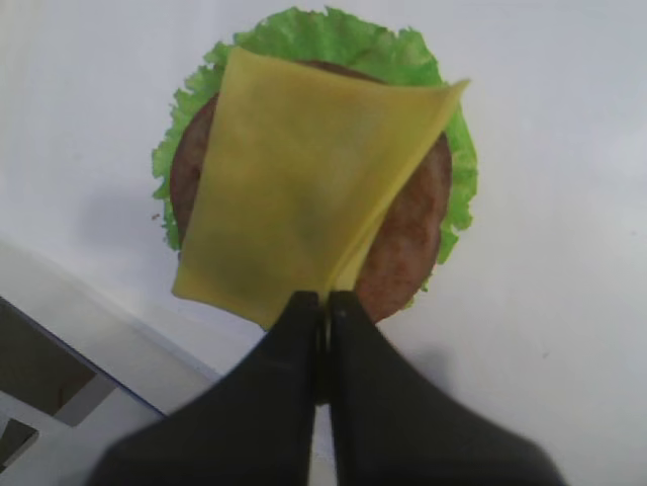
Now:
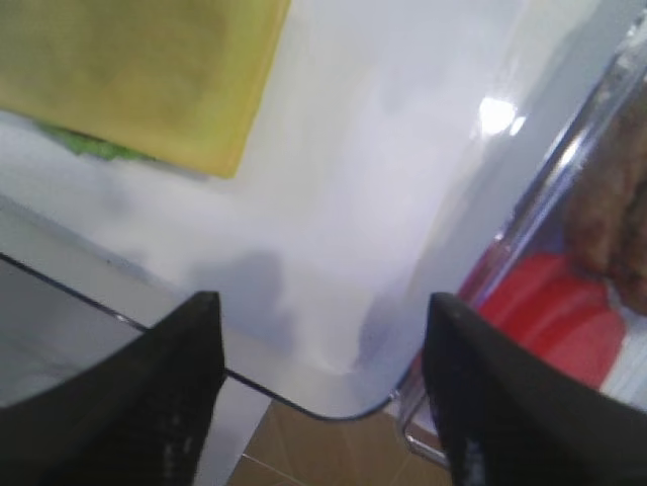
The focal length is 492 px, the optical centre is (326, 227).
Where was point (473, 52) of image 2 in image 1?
out of view
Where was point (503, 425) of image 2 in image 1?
on the gripper
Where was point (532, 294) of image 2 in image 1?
out of view
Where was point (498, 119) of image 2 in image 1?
out of view
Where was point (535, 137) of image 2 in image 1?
out of view
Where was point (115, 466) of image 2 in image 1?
on the gripper
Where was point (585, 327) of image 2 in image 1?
out of view
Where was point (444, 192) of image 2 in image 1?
out of view
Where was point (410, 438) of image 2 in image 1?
out of view
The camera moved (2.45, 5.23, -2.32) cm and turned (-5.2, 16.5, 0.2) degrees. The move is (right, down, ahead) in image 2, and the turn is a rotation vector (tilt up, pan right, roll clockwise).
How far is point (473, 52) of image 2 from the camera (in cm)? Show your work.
Match in image 1: out of view, so can't triangulate
Estimated depth ~ 21.2 cm
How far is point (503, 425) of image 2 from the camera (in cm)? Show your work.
Match in image 1: it moves with the camera, so can't triangulate
Estimated depth ~ 7.5 cm
